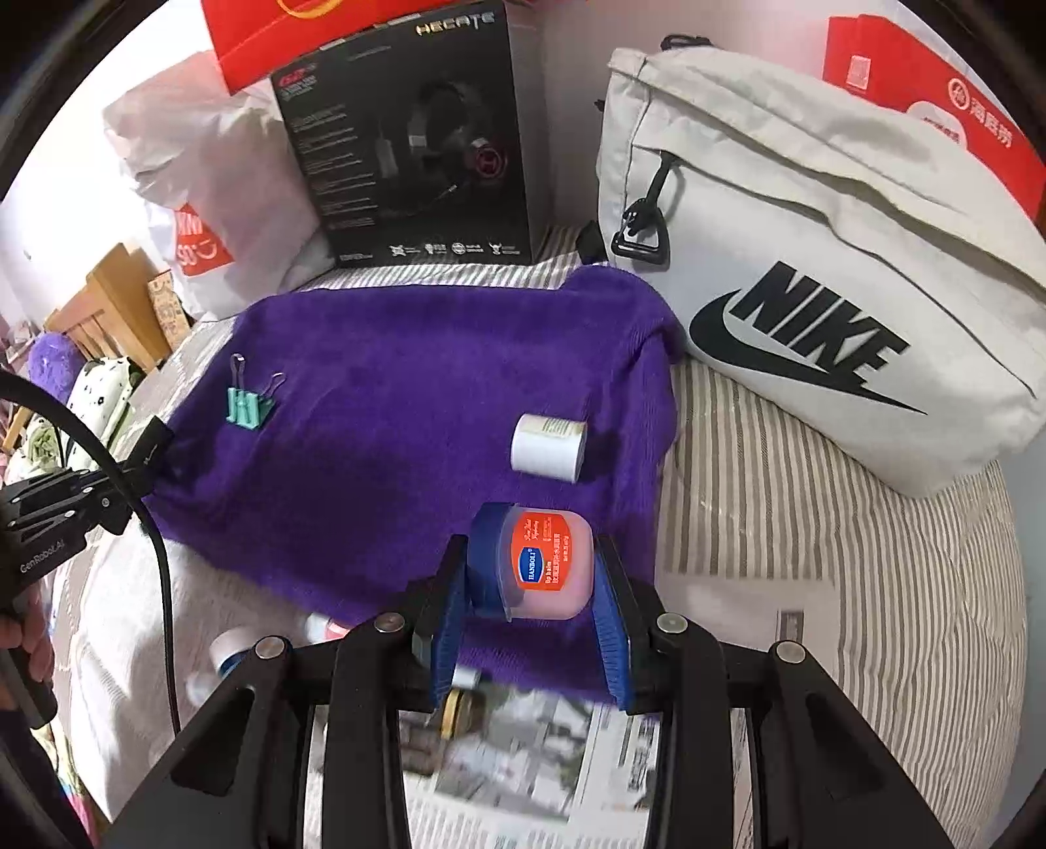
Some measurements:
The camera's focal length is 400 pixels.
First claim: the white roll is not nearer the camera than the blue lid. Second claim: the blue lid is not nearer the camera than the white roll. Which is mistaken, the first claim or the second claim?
the second claim
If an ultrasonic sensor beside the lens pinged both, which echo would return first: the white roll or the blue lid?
the blue lid
